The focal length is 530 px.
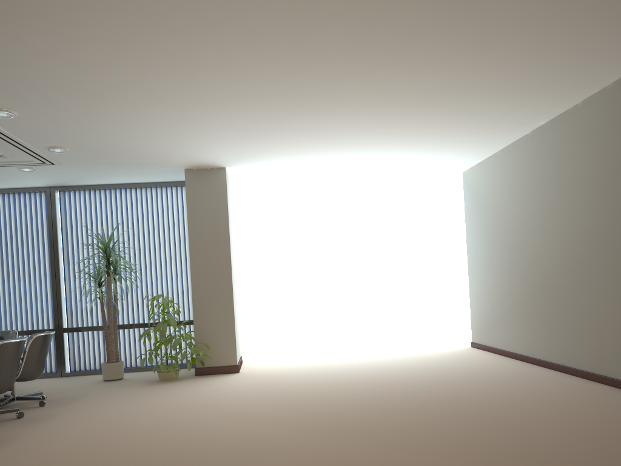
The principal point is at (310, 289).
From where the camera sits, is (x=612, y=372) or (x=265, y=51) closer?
(x=265, y=51)

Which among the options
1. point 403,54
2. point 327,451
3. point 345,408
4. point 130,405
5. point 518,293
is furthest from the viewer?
point 518,293

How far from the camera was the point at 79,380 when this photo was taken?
812 cm

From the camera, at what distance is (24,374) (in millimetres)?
6060

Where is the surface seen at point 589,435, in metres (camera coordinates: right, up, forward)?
(2.05, -1.07, 3.93)

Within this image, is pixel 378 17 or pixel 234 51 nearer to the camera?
pixel 378 17

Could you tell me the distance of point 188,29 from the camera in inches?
146

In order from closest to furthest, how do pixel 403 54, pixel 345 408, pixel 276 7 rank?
pixel 276 7 < pixel 403 54 < pixel 345 408

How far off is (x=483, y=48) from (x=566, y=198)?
2.60m

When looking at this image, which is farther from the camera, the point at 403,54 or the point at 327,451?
the point at 403,54

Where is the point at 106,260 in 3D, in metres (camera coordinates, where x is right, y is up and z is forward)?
(-2.97, 0.43, 7.77)

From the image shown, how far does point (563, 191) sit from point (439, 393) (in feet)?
9.17

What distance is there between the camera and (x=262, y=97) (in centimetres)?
513

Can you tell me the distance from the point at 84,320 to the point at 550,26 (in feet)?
24.9

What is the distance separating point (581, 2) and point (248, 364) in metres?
6.62

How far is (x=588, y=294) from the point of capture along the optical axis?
231 inches

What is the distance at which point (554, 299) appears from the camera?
6555 mm

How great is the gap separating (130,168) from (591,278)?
6.12 m

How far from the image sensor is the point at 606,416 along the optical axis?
4407 millimetres

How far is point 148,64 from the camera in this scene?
423 centimetres

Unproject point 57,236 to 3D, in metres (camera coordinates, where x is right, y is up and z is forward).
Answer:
(-4.04, 0.84, 8.52)

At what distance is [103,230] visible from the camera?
25.1 feet

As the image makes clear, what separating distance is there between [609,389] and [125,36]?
5.40 metres
